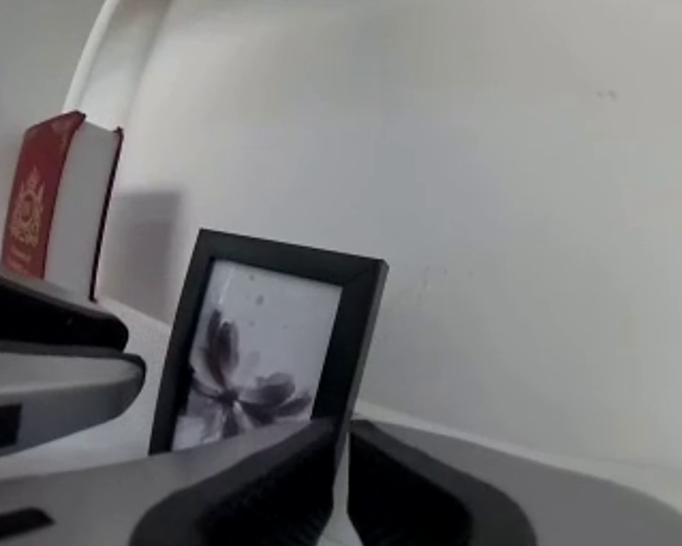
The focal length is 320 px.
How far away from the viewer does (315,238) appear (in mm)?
221

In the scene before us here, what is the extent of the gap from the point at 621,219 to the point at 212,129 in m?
0.324

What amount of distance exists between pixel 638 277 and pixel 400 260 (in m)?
0.134

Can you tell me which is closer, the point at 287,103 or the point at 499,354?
the point at 499,354

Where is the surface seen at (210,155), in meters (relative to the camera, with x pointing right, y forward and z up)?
(-0.121, 0.278, 0.109)

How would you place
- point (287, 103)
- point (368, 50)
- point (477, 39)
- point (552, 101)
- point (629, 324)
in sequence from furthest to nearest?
1. point (287, 103)
2. point (368, 50)
3. point (477, 39)
4. point (552, 101)
5. point (629, 324)

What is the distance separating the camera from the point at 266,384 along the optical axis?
0.151 metres

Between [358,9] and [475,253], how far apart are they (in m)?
0.217

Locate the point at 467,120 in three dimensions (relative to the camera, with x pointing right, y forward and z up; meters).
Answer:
(0.077, 0.179, 0.093)

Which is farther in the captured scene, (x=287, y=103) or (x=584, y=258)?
(x=287, y=103)

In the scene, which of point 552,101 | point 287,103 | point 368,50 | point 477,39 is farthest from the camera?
point 287,103

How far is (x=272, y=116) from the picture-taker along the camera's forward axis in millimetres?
247

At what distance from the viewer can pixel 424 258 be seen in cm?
18.6

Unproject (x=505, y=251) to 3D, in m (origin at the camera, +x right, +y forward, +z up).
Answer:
(0.091, 0.166, 0.012)

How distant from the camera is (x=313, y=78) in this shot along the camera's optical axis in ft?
0.762

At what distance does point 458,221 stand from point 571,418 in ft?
0.416

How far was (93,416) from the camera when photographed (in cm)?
10.2

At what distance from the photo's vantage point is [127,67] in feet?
1.271

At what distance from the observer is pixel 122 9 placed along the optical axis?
1.448 feet

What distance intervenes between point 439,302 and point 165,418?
17.3 cm

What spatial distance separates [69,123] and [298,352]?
23.6cm

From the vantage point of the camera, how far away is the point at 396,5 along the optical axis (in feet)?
0.667
